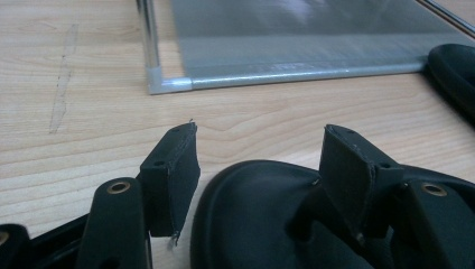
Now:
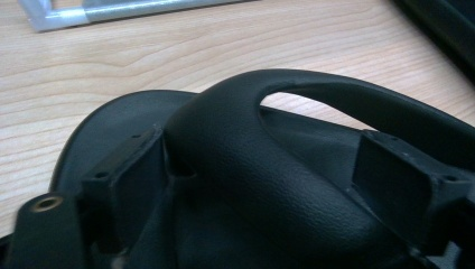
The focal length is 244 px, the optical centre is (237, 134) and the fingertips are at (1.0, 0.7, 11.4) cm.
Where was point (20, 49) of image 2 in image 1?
[137, 109]
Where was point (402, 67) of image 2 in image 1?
[454, 150]
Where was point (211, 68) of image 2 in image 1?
[295, 139]
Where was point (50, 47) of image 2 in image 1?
[160, 109]
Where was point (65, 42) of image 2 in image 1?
[172, 104]
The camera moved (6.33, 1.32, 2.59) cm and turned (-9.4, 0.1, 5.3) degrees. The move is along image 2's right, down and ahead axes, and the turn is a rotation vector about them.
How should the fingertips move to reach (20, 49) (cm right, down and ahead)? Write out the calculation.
In image 1: (137, 109)
Lens distortion: small
Without the rotation = (137, 109) rotated by (9.4, -0.1, -5.3) degrees = (130, 77)
Disparity in x = 130 - 20 = 110 px
Pixels from centre = 130 - 237 = -107 px
Depth = (focal length * move right - pixels from centre * move ahead) / disparity = (244 * 6.33 - (-107) * 2.59) / 110 = (1544.52 - (-277.13)) / 110 = 1821.65 / 110 = 16.6 cm
Right of the camera = (x - centre x) * depth / focal length = (20 - 237) * 16.6 / 244 = -14.8 cm
Down from the camera = (y - centre y) * depth / focal length = (49 - 134) * 16.6 / 244 = -5.8 cm
From the fingertips = (right, down, depth) - fingertips = (-14.8, -5.8, 16.6) - (1.0, 0.7, 11.4) = (-15.8, -6.5, 5.2) cm
If I closed now, would that point be between the fingertips? no
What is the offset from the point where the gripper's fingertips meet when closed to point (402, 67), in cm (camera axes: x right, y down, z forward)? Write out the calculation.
In image 1: (454, 150)
Lens distortion: small
Without the rotation = (454, 150) rotated by (9.4, -0.1, -5.3) degrees = (454, 90)
Disparity in x = 454 - 402 = 52 px
Pixels from centre = 454 - 237 = 217 px
Depth = (focal length * move right - pixels from centre * move ahead) / disparity = (244 * 6.33 - 217 * 2.59) / 52 = (1544.52 - 562.03) / 52 = 982.49 / 52 = 18.9 cm
Right of the camera ≈ 13.0 cm
Down from the camera ≈ -5.2 cm
From the fingertips = (right, down, depth) - fingertips = (13.0, -5.2, 18.9) - (1.0, 0.7, 11.4) = (12.0, -5.9, 7.5) cm
If I closed now, would that point be between the fingertips? no
